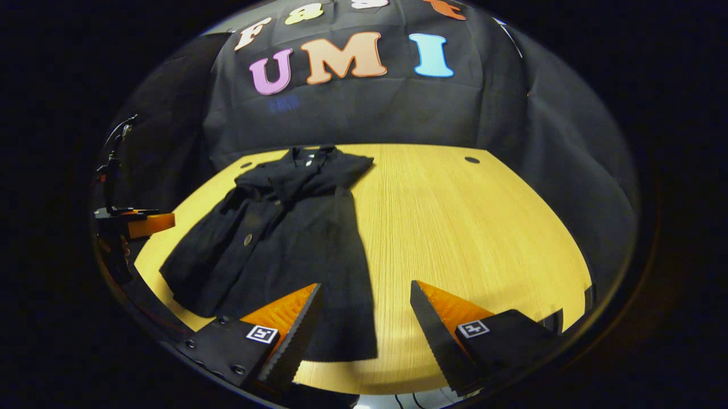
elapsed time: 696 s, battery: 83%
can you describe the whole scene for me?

a fisheye view shows a light wooden table with a dark piece of clothing laid out on it, and two gripper fingers with orange parts reaching in from the bottom. behind the table hangs a dark cloth with colorful letters reading "fast umi".

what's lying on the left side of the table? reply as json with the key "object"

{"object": "black garment"}

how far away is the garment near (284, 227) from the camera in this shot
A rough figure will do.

32 cm

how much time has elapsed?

696 s

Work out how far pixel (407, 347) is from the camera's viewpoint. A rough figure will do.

15 cm

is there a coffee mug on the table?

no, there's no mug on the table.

